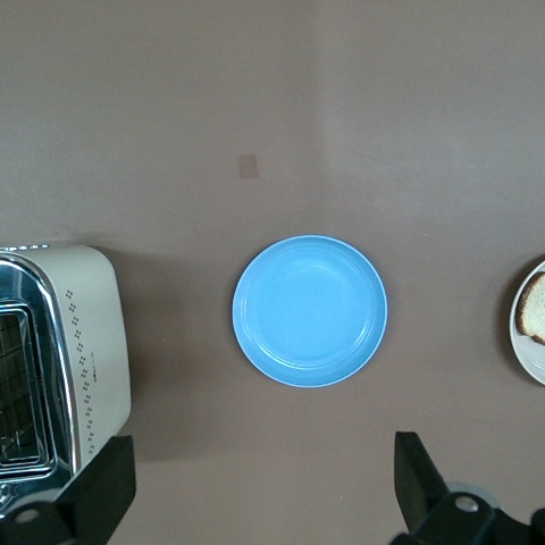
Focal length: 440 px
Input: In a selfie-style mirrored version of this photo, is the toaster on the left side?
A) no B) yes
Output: A
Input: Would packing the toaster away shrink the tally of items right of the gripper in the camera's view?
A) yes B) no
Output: B
